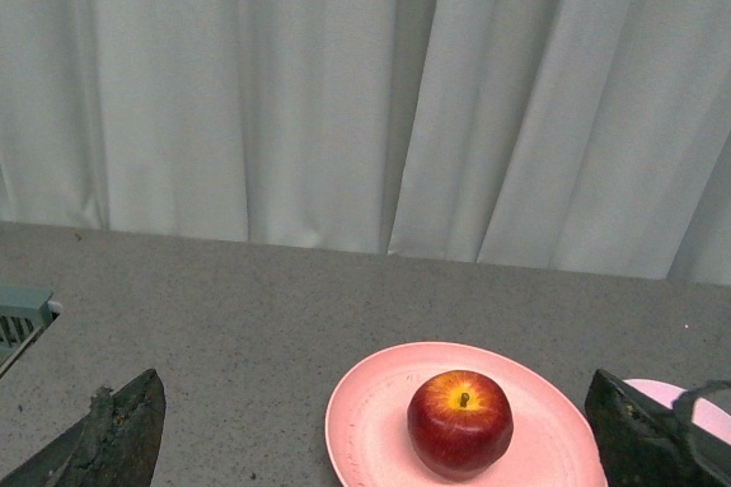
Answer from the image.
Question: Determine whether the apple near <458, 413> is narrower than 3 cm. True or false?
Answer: false

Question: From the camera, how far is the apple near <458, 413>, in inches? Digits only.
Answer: 14.8

